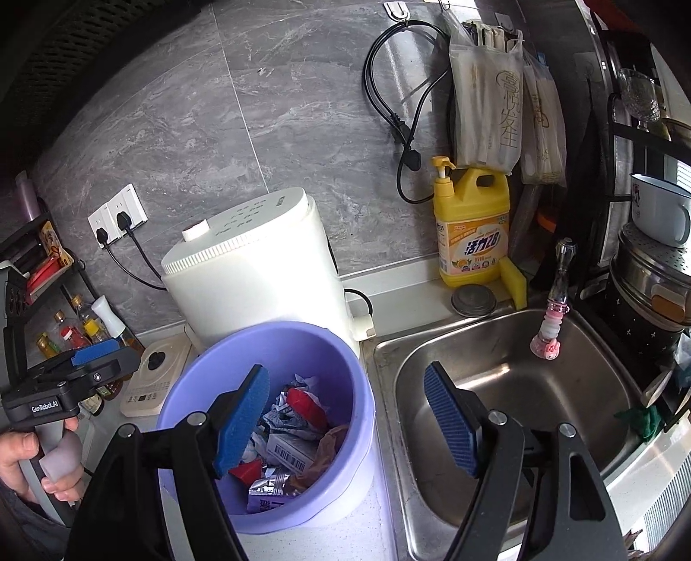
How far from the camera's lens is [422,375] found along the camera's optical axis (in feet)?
1.38

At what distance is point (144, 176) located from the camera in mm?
359

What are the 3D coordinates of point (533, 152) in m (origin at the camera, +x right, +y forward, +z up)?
(0.314, 0.310, 0.239)

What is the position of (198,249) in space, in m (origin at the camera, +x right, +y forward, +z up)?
(-0.146, 0.234, 0.046)

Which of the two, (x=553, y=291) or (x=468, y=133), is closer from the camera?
(x=553, y=291)

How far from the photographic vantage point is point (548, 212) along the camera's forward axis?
15.10 inches

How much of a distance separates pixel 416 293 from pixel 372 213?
0.17 metres

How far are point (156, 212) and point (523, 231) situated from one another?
727mm

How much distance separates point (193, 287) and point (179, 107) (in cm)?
34.8

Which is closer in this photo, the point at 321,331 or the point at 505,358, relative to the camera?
the point at 321,331

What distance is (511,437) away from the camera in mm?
60

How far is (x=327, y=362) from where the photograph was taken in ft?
0.77

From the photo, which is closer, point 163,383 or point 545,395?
point 545,395

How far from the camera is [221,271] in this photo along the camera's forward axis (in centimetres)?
23.3

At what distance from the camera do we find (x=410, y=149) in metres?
0.36

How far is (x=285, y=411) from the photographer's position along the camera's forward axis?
0.23 meters

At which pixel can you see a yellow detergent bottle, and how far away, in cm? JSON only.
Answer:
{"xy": [473, 225], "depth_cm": 39.0}

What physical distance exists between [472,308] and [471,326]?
32 mm

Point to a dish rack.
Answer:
[648, 259]

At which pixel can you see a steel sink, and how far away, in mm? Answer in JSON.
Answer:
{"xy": [510, 389], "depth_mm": 434}
